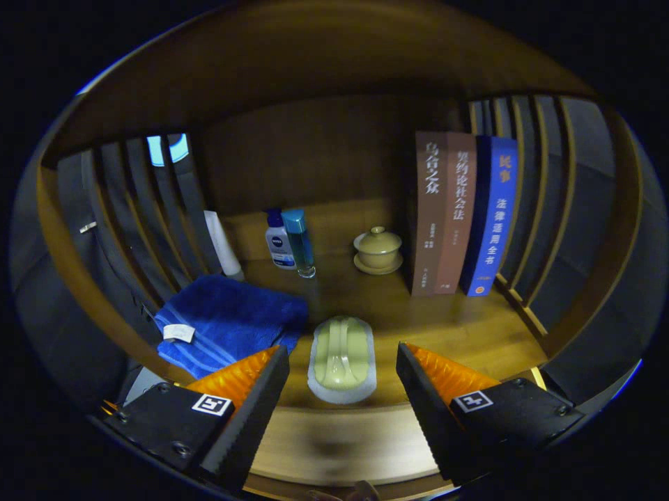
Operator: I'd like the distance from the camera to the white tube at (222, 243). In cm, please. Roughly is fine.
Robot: 38
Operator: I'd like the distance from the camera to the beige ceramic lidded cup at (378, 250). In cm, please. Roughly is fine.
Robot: 36
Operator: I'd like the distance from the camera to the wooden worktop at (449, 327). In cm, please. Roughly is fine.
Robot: 26
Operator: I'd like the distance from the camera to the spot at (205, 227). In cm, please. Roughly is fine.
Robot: 38
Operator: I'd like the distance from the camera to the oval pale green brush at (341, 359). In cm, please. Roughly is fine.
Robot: 19
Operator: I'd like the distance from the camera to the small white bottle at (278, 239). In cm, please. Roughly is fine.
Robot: 41
